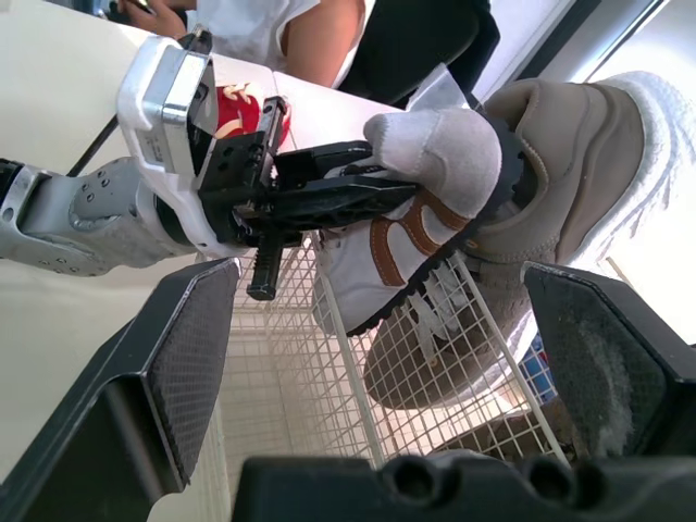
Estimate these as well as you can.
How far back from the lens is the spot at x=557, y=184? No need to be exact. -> 21 centimetres
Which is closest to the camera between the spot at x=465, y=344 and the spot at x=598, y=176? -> the spot at x=598, y=176
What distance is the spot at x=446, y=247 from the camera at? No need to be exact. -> 22 centimetres
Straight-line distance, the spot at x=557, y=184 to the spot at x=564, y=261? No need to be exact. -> 5 centimetres
